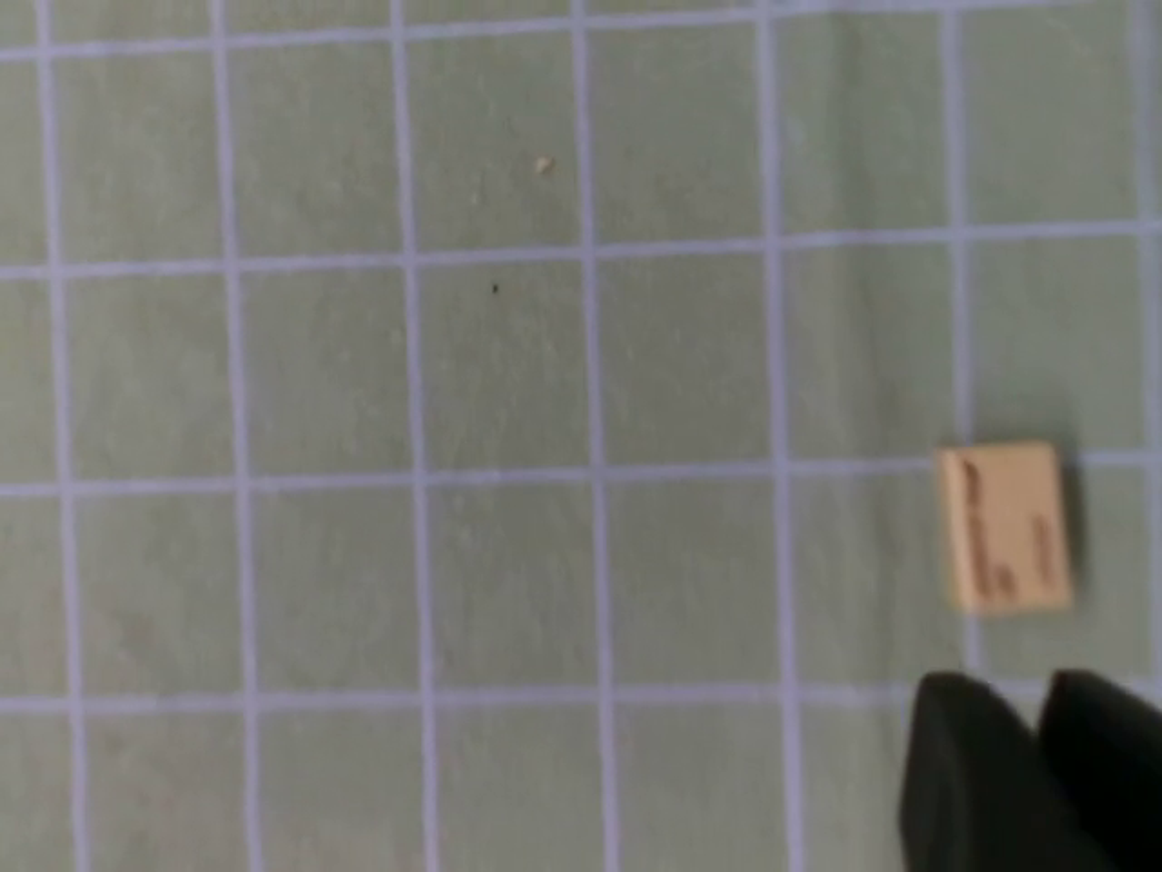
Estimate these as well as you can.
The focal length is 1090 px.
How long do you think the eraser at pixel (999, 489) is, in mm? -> 40 millimetres
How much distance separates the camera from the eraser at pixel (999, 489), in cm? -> 25.9 centimetres
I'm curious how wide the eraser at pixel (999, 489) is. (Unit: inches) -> 1.1 inches
